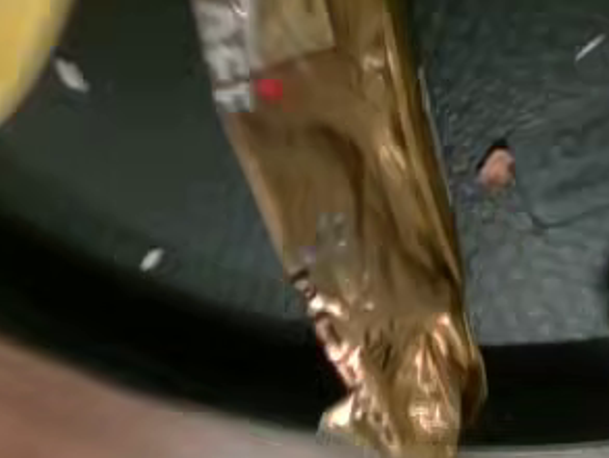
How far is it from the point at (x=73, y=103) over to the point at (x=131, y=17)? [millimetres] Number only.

24

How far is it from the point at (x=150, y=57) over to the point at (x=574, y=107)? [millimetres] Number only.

88

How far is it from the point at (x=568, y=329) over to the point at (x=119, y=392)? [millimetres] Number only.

127

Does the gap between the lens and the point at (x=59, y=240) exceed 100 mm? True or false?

True.

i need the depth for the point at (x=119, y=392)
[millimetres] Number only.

200

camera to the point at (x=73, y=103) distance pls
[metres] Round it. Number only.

0.15

